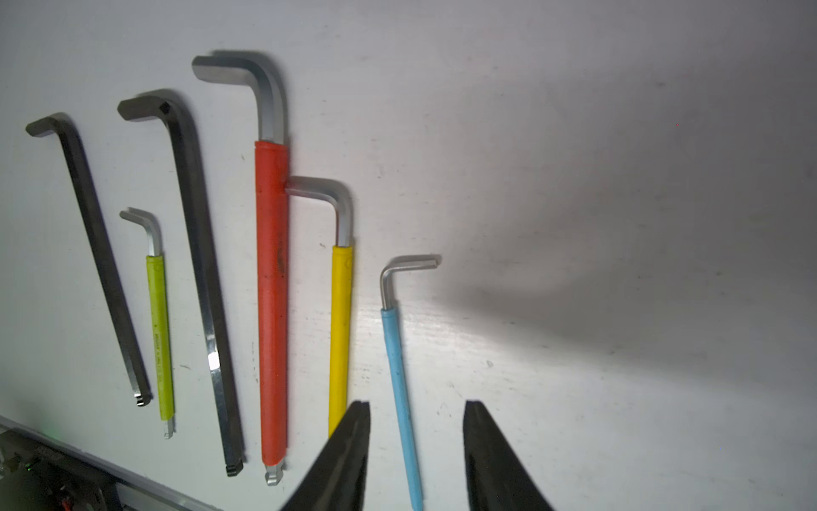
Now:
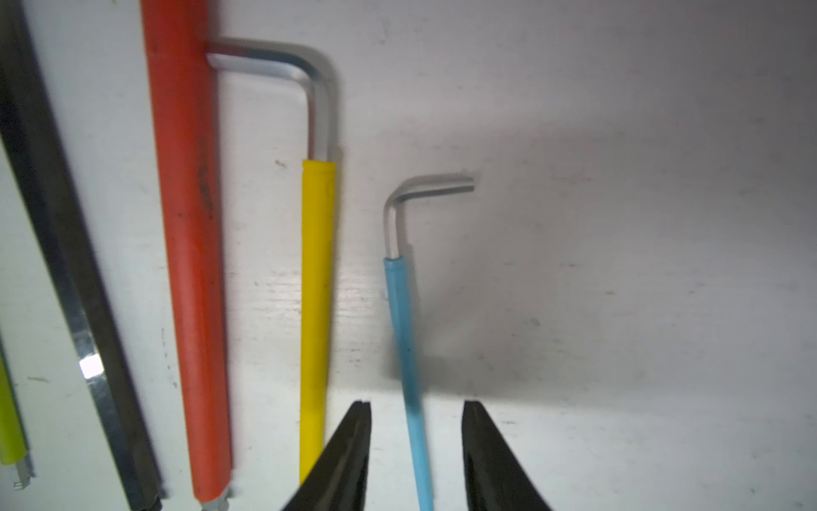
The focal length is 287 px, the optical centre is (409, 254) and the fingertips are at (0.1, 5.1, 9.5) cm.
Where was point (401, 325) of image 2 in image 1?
[393, 354]
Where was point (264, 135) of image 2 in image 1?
[314, 229]
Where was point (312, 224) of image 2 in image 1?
[337, 284]
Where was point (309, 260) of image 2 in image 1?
[336, 305]
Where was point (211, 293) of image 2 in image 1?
[280, 322]
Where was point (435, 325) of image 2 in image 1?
[417, 357]
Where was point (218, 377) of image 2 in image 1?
[281, 378]
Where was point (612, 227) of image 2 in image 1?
[541, 297]
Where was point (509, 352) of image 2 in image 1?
[473, 385]
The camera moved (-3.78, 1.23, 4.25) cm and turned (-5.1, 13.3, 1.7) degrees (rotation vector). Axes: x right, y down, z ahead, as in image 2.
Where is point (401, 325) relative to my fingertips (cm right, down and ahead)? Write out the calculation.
In image 1: (393, 354)
Lens distortion: small
Without the rotation = (393, 354) rotated by (5.1, -13.3, -1.7) degrees = (328, 331)
Shift in x = 328 - 401 = -73 px
Pixels from centre = 328 - 409 = -81 px
Depth = (focal length * move right - pixels from centre * move ahead) / shift = (287 * (-3.78) - (-81) * 4.25) / (-73) = (-1084.86 - (-344.25)) / (-73) = -740.61 / (-73) = 10.1 cm
Right of the camera ≈ -0.3 cm
Down from the camera ≈ 2.3 cm
Offset = (right, down, depth) - fingertips = (-0.3, 2.3, 10.1) - (0.1, 5.1, 9.5) = (-0.4, -2.8, 0.6) cm
Between the fingers? no
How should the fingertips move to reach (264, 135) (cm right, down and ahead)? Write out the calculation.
In image 1: (314, 229)
Lens distortion: small
Without the rotation = (314, 229) rotated by (5.1, -13.3, -1.7) degrees = (229, 203)
Shift in y = 203 - 135 = 68 px
Pixels from centre = 203 - 254 = -51 px
Depth = (focal length * move down - pixels from centre * move ahead) / shift = (287 * 1.23 - (-51) * 4.25) / 68 = (353.01 - (-216.75)) / 68 = 569.76 / 68 = 8.4 cm
Right of the camera ≈ -4.2 cm
Down from the camera ≈ -3.2 cm
Offset = (right, down, depth) - fingertips = (-4.2, -3.2, 8.4) - (0.1, 5.1, 9.5) = (-4.3, -8.3, -1.1) cm
Between the fingers? no
